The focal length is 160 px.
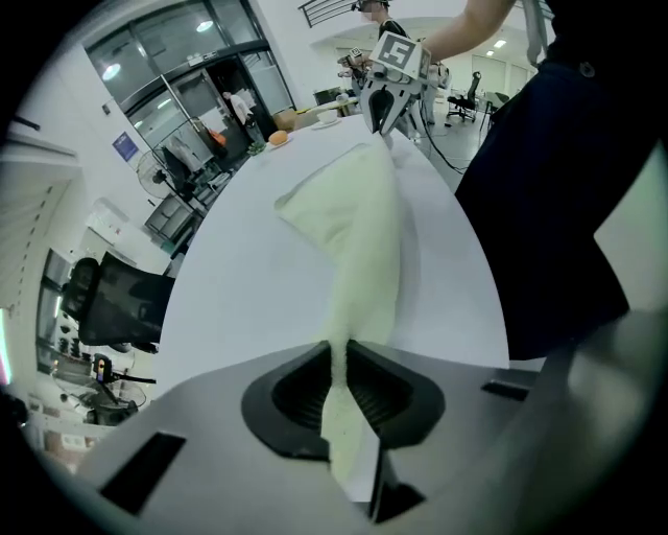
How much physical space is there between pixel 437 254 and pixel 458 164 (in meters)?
2.13

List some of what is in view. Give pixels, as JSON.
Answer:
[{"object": "towel", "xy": [360, 229]}]

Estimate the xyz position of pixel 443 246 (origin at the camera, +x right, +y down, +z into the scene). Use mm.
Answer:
(148, -28, 187)

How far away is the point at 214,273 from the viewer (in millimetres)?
283

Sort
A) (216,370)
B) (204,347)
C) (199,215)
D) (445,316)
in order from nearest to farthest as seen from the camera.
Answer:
(445,316) < (216,370) < (204,347) < (199,215)

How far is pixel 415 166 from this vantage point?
0.925 feet

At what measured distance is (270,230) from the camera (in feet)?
0.96

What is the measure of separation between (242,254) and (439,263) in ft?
1.09

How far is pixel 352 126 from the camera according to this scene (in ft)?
1.63

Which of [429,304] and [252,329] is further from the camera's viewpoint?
[252,329]

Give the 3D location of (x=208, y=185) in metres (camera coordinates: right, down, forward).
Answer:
(-2.494, -1.612, 2.414)

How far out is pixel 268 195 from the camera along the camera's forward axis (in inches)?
14.38

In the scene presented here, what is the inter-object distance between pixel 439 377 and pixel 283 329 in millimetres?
188

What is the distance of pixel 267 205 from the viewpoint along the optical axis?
1.123ft

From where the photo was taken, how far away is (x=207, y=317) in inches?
9.21

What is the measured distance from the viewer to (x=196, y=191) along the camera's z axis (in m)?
2.28

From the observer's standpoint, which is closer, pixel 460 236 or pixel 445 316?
pixel 445 316

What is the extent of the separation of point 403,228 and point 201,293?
395 millimetres
